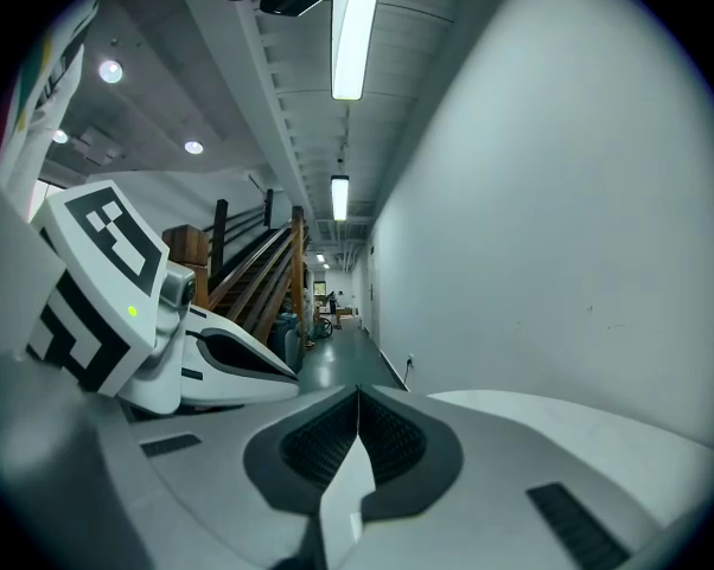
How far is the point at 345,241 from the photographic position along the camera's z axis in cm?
425.9

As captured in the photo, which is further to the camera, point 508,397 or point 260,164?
point 260,164

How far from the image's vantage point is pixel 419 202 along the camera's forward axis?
1.358 meters

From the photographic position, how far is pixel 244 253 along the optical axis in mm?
3590

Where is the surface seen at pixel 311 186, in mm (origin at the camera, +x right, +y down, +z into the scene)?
(-721, -1568, 2625)

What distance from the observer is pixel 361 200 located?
3.154m

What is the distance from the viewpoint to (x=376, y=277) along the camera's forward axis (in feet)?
10.245

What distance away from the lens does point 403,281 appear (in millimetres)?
1743

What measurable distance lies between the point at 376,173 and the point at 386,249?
43.58 inches

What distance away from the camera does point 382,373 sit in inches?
81.45

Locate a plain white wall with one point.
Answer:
(544,225)

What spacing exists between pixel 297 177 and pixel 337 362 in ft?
8.517

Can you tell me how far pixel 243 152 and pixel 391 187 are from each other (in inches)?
184.04

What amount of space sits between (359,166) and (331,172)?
16.32 inches

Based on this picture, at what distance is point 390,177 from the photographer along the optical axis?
7.035 feet

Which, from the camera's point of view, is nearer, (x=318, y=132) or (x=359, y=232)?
(x=318, y=132)

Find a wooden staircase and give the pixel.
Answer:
(254,277)

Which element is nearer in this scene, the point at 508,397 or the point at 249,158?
the point at 508,397

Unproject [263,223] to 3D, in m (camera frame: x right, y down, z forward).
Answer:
(-2.706, -1.818, 4.784)
